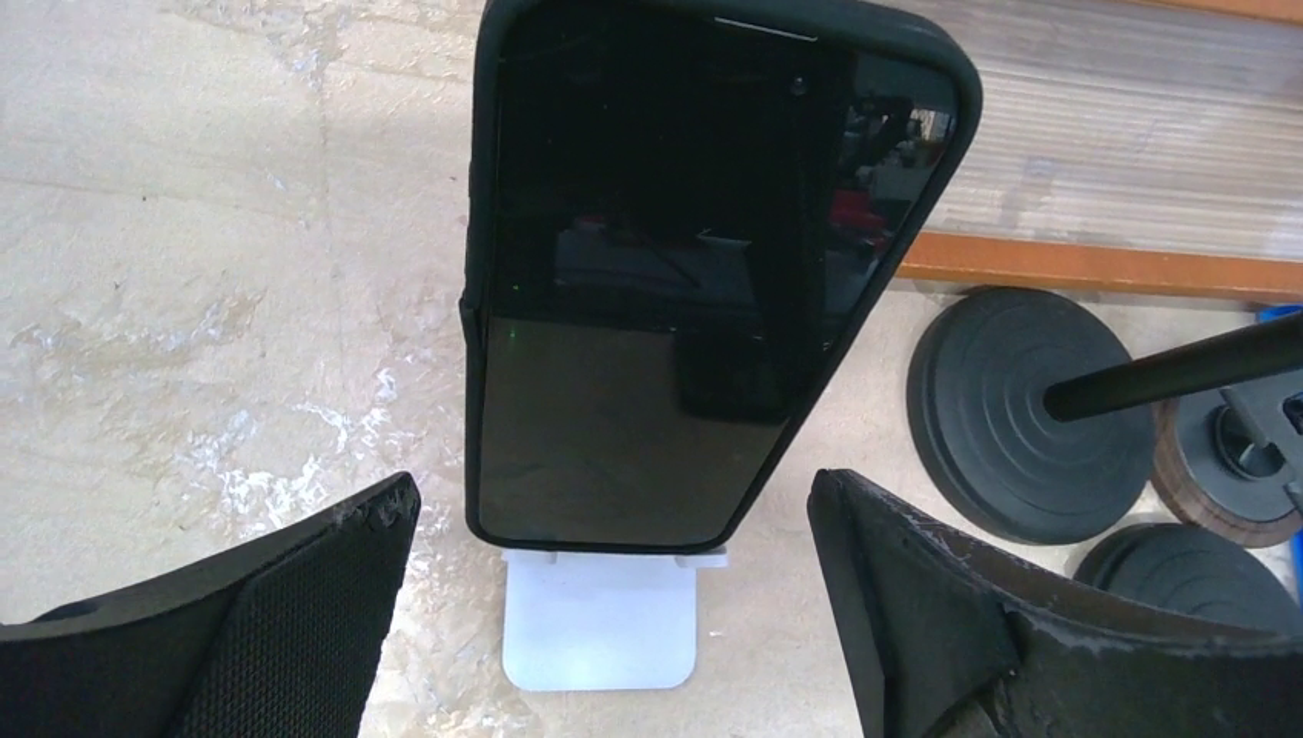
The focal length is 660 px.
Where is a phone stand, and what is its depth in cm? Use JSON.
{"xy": [600, 629], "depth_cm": 22.4}
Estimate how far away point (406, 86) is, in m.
0.269
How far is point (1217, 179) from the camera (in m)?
0.350
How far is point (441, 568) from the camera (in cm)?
22.6
